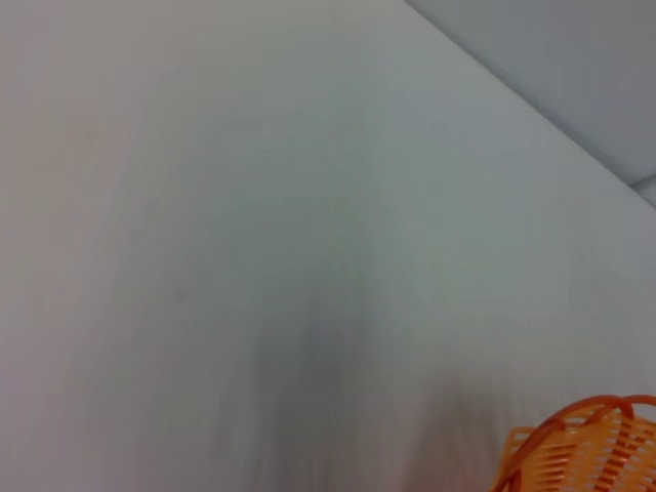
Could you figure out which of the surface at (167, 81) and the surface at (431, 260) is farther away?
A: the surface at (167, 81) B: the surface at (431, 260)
B
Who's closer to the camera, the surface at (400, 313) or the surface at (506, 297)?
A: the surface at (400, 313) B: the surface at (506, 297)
A
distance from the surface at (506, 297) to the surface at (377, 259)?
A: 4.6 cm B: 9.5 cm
B
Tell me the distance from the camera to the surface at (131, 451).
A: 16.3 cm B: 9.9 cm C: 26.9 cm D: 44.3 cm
A
